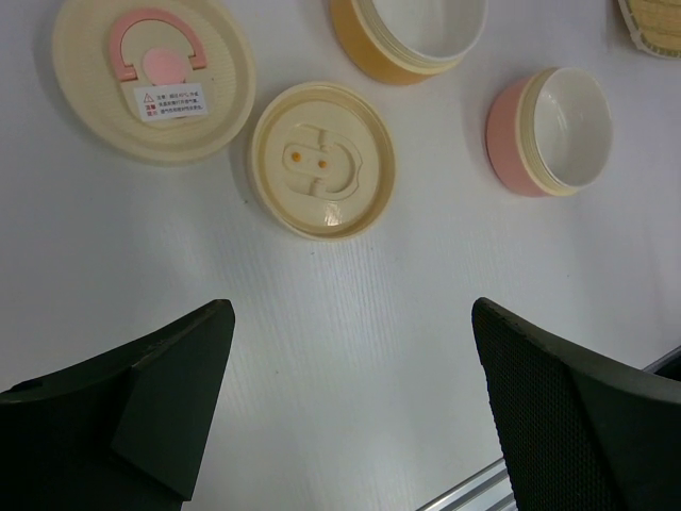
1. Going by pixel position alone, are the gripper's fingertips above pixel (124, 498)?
Yes.
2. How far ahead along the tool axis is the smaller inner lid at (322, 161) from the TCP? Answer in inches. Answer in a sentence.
Along where the gripper points, the separation between its tips and the smaller inner lid at (322, 161) is 6.9 inches.
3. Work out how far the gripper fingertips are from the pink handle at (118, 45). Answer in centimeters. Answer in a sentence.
From the end effector fingertips to the pink handle at (118, 45) it is 21.7 centimeters.
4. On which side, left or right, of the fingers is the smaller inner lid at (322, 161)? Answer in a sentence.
To reach the smaller inner lid at (322, 161), the hand has to go left.
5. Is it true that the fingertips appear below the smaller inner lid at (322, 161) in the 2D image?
Yes.
